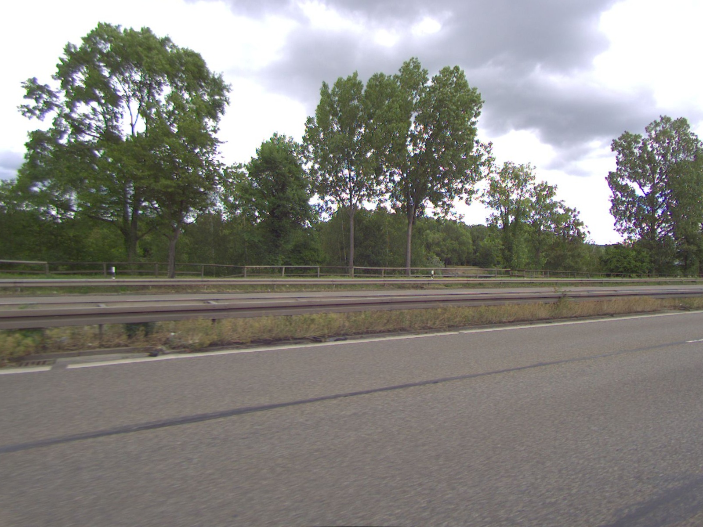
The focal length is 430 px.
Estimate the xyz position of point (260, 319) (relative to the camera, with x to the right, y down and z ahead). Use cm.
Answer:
(-189, 113, 905)

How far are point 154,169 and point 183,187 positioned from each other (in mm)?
1549

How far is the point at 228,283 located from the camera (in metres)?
24.9

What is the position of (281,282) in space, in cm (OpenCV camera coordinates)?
(-426, 113, 2640)

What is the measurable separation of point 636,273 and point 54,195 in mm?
59897

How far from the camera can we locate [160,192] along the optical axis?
23921 mm

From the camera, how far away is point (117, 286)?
21777 millimetres

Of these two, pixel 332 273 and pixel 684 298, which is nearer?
pixel 684 298

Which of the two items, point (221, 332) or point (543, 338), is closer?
point (221, 332)

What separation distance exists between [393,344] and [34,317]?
241 inches

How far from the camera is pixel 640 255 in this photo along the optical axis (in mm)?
62923

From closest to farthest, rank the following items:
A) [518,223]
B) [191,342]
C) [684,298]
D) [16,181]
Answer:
[191,342] < [684,298] < [16,181] < [518,223]

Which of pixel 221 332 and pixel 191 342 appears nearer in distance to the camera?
pixel 191 342

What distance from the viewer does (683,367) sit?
6588mm

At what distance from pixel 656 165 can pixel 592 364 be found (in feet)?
231

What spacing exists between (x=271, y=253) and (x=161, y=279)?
10610 mm

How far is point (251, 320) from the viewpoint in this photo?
8.36 metres

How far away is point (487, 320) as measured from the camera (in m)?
11.6

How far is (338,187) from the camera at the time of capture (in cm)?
3593

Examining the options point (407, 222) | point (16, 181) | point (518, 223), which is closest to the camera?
point (16, 181)

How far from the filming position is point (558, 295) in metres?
14.2

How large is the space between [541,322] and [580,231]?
163 ft

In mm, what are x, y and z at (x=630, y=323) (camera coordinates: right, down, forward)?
(7732, 1594, 11875)
